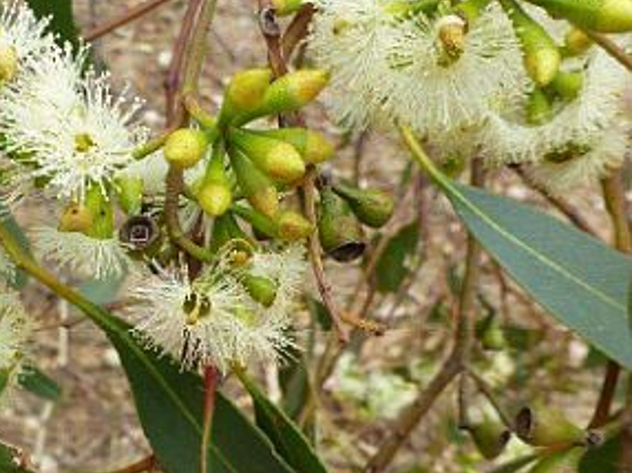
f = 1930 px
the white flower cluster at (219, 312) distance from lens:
358 mm
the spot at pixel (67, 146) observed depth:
353 mm
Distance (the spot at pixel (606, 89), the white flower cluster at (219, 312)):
101 mm
